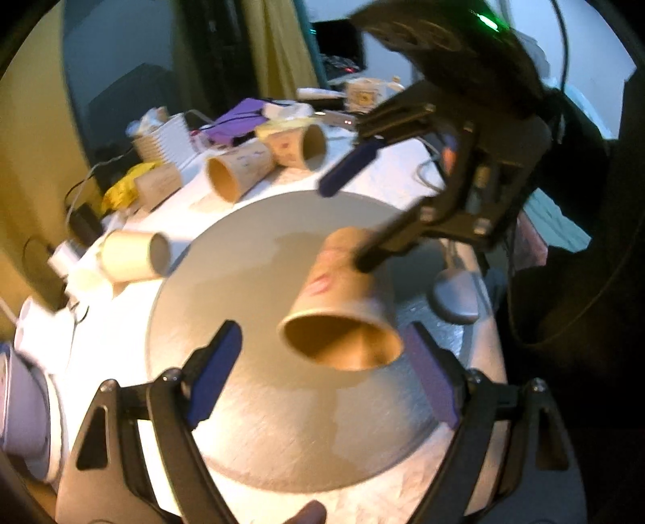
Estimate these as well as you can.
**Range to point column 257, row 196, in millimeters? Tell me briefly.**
The estimated depth of point column 257, row 196 from the camera is 339 mm.

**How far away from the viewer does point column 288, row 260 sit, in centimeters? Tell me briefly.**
The estimated depth of point column 288, row 260 from the camera is 25.7 cm.

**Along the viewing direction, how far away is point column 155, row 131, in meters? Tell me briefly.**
The distance between the lens and point column 155, row 131 is 0.371 m.

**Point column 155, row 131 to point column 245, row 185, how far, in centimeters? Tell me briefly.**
From point column 155, row 131 to point column 245, row 185 it is 29.4 cm.

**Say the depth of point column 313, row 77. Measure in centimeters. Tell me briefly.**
In camera coordinates, point column 313, row 77 has a depth of 104.0 cm.

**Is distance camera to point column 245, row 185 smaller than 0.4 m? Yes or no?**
Yes

